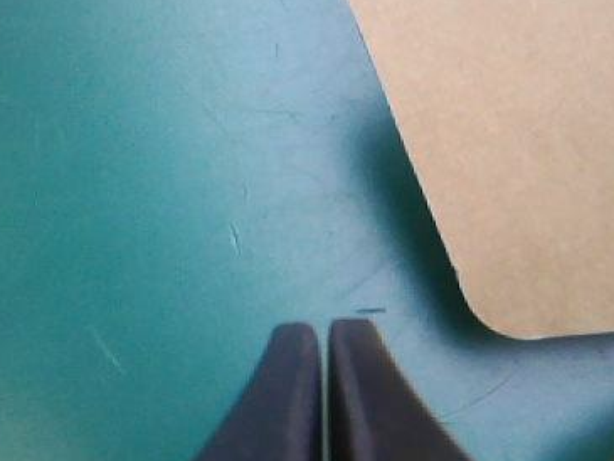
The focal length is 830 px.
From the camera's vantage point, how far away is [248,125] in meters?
0.286

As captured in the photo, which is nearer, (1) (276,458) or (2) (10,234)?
(1) (276,458)

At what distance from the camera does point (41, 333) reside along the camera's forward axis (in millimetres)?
275

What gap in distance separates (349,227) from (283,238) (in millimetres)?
22

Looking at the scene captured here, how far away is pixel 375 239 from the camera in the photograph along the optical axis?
0.904 feet

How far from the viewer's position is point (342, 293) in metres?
0.273

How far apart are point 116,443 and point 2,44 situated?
0.145m

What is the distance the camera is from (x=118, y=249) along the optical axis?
11.00 inches

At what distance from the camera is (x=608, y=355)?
0.865 feet

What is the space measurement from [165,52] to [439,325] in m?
0.134

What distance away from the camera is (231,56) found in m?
0.292

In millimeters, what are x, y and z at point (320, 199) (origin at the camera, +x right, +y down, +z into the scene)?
(5, -11, 279)

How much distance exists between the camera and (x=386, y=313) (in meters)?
0.270

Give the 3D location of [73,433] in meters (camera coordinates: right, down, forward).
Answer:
(-0.073, 0.063, 0.268)

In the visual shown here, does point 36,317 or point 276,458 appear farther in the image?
point 36,317

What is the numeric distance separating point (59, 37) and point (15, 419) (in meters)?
0.131

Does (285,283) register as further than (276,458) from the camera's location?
Yes

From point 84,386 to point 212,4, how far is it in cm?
13.9

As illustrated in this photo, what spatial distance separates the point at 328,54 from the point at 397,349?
105 millimetres

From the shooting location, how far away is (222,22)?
0.295 metres

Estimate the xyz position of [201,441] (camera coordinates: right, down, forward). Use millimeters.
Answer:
(-33, 65, 265)
